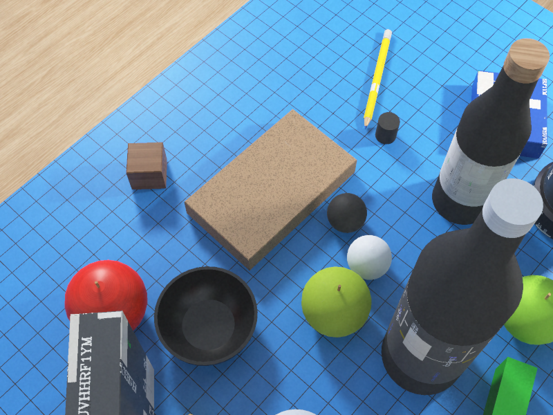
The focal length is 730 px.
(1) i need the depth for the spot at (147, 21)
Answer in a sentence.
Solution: That's 74.9 inches.
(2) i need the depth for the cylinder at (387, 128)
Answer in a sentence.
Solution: That's 30.2 inches.
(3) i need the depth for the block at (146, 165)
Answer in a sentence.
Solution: That's 29.0 inches.
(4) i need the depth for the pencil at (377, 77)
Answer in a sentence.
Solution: That's 32.4 inches.
